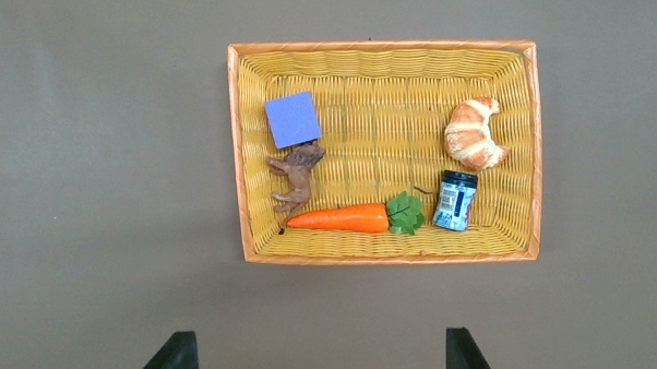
- Find how much the yellow tray @ (x=384, y=59) is above or below the end effector axis, per the wrist camera.
- 17.3 cm up
- Would you say the yellow tray @ (x=384, y=59) is left or right of the gripper?
- right
- how far forward along the gripper's axis is the yellow tray @ (x=384, y=59) relative to the finger tips
- 40.7 cm
